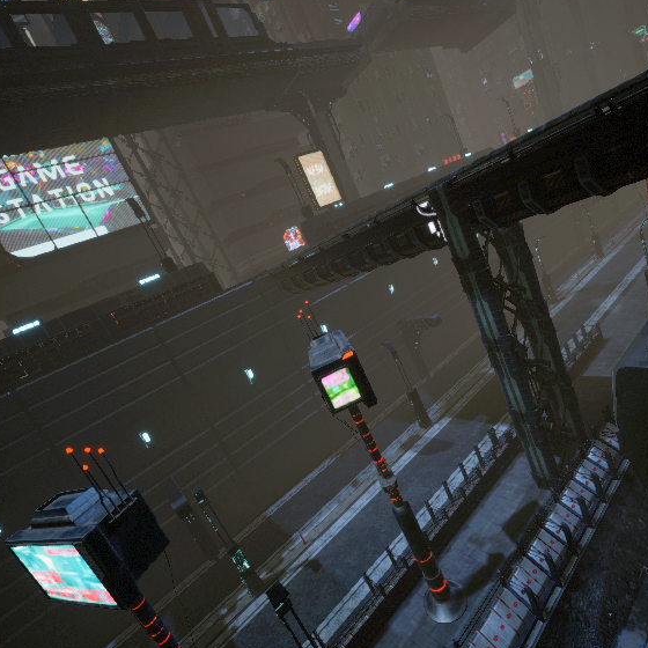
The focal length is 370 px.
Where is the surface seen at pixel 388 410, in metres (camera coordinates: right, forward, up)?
(4.58, 25.65, -6.12)

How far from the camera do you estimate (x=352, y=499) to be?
18.4 meters

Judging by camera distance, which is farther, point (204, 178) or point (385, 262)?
point (204, 178)

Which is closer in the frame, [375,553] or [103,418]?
[375,553]

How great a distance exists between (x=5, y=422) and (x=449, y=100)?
298 feet

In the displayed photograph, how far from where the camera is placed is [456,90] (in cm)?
7476

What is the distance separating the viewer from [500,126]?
240 ft

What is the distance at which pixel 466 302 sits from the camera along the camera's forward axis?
3143cm

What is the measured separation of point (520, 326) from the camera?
2883 centimetres

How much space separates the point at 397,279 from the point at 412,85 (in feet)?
106

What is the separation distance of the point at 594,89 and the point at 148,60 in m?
69.0

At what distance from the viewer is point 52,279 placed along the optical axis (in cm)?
2581

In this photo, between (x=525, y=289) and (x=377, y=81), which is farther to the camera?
(x=377, y=81)

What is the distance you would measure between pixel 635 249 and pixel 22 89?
45.4 meters

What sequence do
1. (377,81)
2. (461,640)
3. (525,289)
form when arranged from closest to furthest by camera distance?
(461,640)
(525,289)
(377,81)

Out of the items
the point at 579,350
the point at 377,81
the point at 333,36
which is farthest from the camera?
the point at 377,81

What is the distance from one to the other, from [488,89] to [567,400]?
79.2 m

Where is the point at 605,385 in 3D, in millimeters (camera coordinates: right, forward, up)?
(14077, 17750, -3116)

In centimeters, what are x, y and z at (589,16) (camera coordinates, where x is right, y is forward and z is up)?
(5378, 7495, 6178)

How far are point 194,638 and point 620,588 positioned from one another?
15.5 metres

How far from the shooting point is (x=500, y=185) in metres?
9.97

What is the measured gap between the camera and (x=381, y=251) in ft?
47.1

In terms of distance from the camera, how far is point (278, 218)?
36372 millimetres
